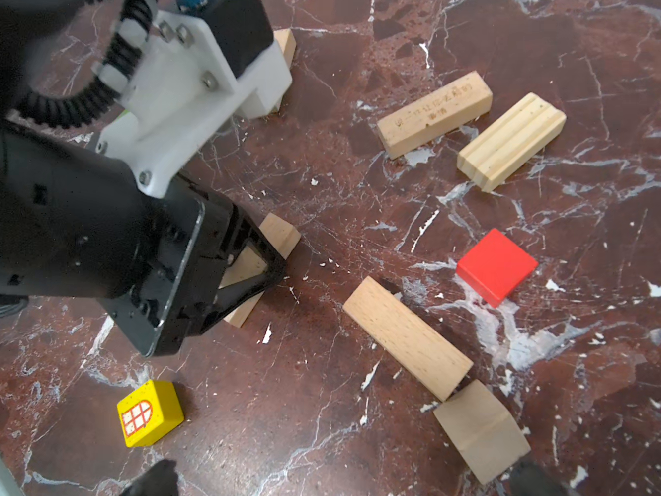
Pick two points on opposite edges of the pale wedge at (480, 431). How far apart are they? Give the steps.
Real span ≈ 3.0 cm
Edges: (456, 449), (508, 412)
Span in the image = √((508 - 456)² + (449 - 412)²) = 64 px
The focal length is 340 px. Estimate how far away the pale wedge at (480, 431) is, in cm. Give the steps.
Depth = focal length × real span / span in the image = 340 × 3.0 / 64 = 15.9 cm
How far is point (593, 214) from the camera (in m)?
0.197
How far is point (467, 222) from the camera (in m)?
0.216
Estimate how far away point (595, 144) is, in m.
0.210
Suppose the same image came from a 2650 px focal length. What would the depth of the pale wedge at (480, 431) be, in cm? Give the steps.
Depth = focal length × real span / span in the image = 2650 × 3.0 / 64 = 124.2 cm
